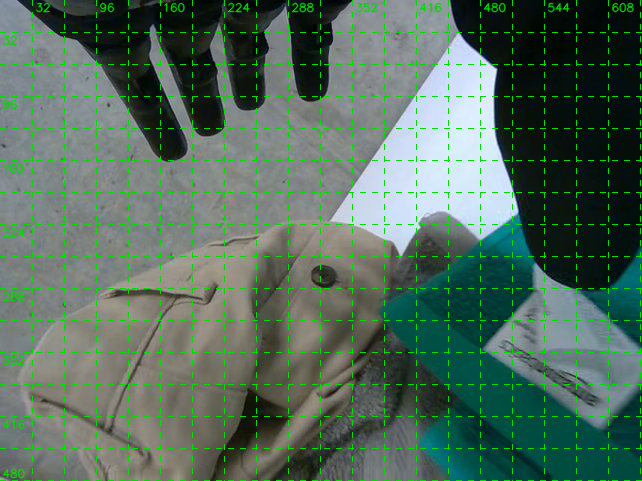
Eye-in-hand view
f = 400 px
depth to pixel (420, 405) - 0.190 m.
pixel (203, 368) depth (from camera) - 0.165 m.
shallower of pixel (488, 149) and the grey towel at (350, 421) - The grey towel at (350, 421).
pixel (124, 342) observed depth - 0.161 m.
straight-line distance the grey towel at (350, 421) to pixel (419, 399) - 0.036 m.
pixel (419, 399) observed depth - 0.193 m.
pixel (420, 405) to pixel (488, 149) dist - 0.212 m.
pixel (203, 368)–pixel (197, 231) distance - 0.381 m.
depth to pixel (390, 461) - 0.182 m.
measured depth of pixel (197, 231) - 0.522 m.
